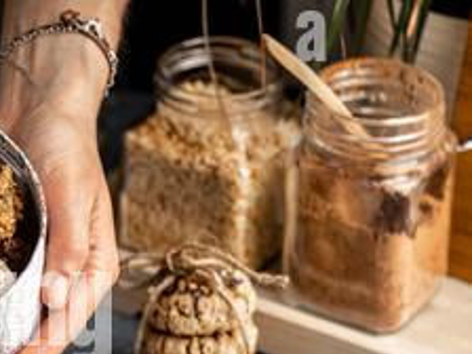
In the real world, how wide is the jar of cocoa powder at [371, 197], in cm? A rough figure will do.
Around 9 centimetres across.
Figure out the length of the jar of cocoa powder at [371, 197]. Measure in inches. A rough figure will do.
Approximately 6 inches.
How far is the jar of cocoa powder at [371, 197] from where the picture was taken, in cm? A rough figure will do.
It's about 141 centimetres away.
